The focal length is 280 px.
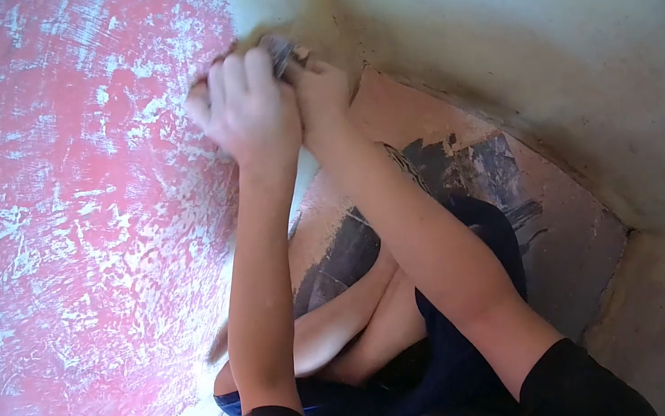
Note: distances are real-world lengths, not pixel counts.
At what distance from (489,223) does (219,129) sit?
12.10 inches

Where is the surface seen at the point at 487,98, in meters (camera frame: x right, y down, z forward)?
(0.251, -0.184, 0.378)

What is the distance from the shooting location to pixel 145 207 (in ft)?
0.721

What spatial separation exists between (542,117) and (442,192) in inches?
9.25

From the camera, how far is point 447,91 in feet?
1.443

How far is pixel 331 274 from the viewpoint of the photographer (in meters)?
0.556

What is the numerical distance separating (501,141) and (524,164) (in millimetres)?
65

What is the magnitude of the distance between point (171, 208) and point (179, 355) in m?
0.267

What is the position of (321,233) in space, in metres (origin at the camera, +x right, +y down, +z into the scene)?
(-0.022, 0.053, 0.566)

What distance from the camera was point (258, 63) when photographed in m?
0.205

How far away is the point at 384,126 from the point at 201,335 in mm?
514

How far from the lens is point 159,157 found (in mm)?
213

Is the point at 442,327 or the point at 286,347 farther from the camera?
the point at 442,327

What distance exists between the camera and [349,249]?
1.798ft

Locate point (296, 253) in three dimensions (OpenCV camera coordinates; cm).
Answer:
(-7.6, 9.5, 58.1)

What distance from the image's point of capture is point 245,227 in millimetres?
270

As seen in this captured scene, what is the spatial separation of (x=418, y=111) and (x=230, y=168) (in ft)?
1.235

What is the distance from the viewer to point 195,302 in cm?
35.4

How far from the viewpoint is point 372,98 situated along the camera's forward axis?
0.530 meters
